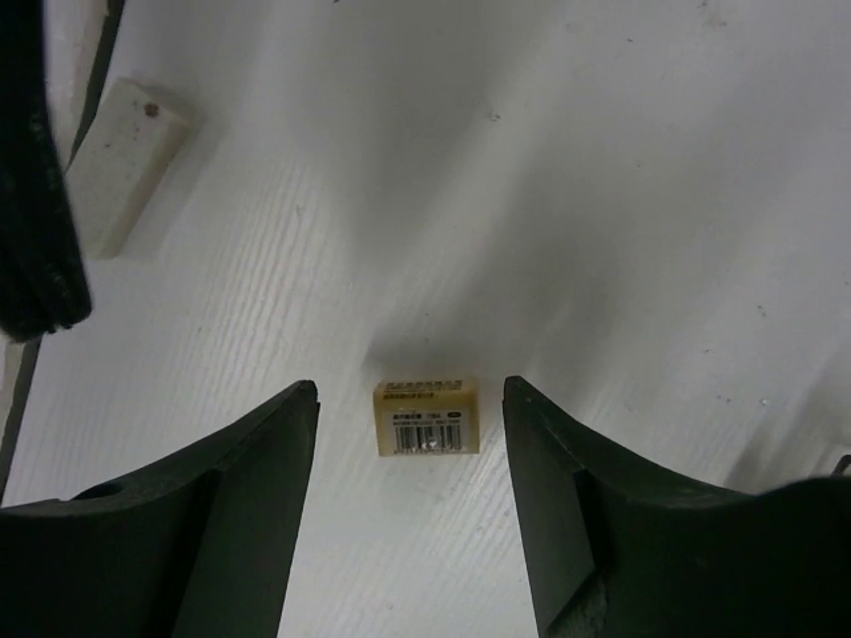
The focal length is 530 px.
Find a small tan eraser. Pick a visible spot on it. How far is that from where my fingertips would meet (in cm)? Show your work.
Where the fingertips would meet: at (409, 390), depth ≈ 14.9 cm
Small tan eraser: at (423, 418), depth ≈ 16.2 cm
Forward = object depth - fingertip depth = 16.2 - 14.9 = 1.3 cm
Right of the fingertips ≈ 0.4 cm
Down from the fingertips ≈ 1.0 cm
Distance = sqrt(forward^2 + right^2 + down^2) = sqrt(1.3^2 + 0.4^2 + 1.0^2) = 1.7 cm
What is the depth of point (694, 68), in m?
0.144
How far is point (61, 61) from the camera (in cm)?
16.1
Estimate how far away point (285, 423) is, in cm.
11.7
